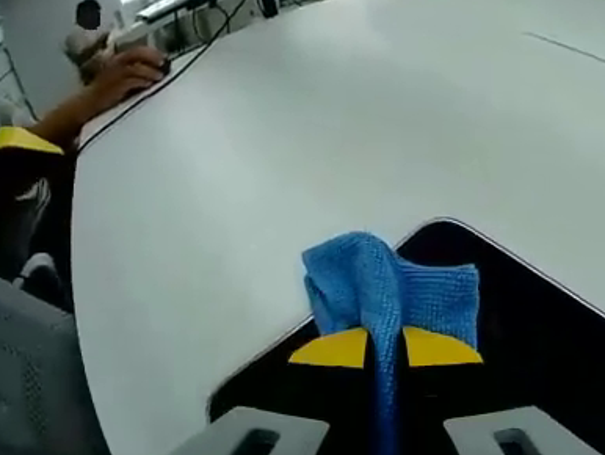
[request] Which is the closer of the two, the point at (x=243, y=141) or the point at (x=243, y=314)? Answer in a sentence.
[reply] Between the point at (x=243, y=314) and the point at (x=243, y=141), the nearer to the camera turns out to be the point at (x=243, y=314).
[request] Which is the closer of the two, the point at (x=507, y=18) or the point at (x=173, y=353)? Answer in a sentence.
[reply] Between the point at (x=173, y=353) and the point at (x=507, y=18), the nearer to the camera turns out to be the point at (x=173, y=353).
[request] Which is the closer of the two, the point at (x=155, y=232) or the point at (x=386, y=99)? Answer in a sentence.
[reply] Between the point at (x=386, y=99) and the point at (x=155, y=232), the nearer to the camera turns out to be the point at (x=155, y=232).
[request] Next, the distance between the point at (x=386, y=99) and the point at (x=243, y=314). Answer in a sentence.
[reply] Measured point to point, the point at (x=386, y=99) and the point at (x=243, y=314) are 20.8 cm apart.
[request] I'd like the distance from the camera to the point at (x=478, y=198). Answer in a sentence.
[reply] The point at (x=478, y=198) lies at roughly 16.9 cm from the camera.
